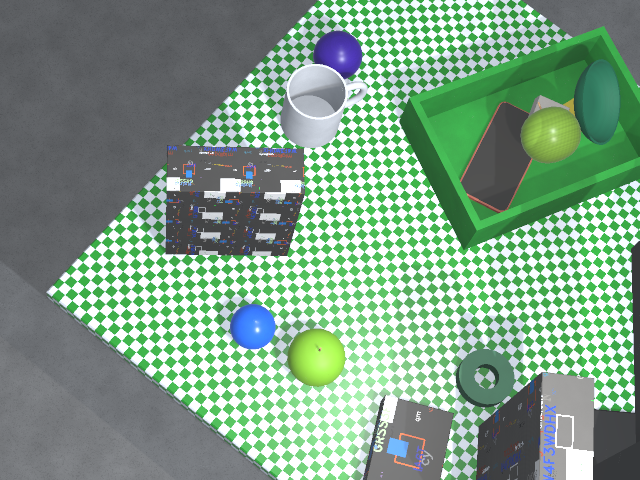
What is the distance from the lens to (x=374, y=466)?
1536 millimetres

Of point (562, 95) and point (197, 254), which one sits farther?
point (562, 95)

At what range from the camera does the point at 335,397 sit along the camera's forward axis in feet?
5.24

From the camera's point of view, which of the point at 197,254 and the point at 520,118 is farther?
the point at 520,118

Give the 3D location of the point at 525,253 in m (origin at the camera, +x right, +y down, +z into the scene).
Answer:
(0.273, 0.018, 1.695)

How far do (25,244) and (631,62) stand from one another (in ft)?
4.09

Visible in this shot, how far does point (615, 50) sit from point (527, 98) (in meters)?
0.13

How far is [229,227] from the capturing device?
1547 mm

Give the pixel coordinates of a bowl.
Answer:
[597,102]

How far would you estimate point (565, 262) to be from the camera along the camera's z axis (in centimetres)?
169.8

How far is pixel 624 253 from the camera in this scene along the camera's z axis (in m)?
1.71

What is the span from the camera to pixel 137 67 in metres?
2.44

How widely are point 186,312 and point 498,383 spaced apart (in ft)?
1.33

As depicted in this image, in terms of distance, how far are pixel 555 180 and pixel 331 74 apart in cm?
34.1

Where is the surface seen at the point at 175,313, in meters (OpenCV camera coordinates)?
(-0.183, 0.093, 1.611)

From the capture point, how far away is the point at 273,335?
158.3 centimetres

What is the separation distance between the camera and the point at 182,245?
1.60 metres

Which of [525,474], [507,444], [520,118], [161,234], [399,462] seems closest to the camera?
[525,474]
